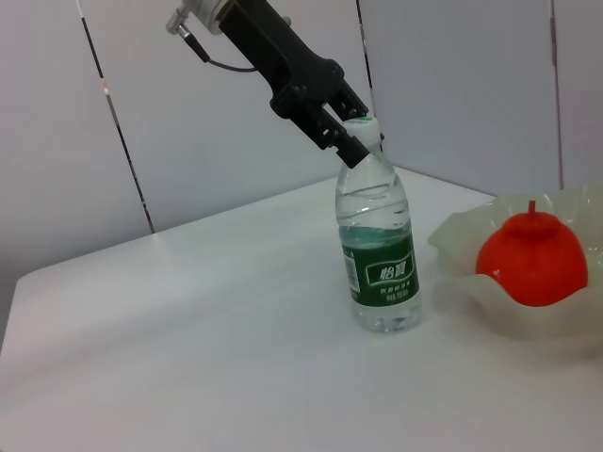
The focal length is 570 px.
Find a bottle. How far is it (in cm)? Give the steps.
Pixel: (371, 204)
Opposite edges: (358, 119), (391, 331)
Span in the image = √((391 - 358)² + (331 - 119)²) = 215 px
Actual span ≈ 18.2 cm
Depth = focal length × actual span / span in the image = 570 × 18.2 / 215 = 48.3 cm
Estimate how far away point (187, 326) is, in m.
0.58
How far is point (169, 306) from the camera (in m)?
0.64
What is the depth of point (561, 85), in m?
0.59
